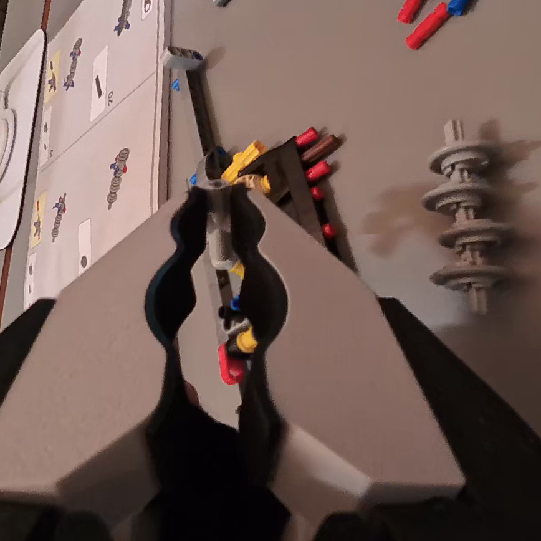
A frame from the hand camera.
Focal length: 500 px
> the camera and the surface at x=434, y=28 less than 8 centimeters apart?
No.
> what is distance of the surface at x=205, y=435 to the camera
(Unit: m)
0.145 meters.
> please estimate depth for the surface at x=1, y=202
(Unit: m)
0.479 meters.
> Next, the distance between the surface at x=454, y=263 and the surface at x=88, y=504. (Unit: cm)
11.1 centimeters.
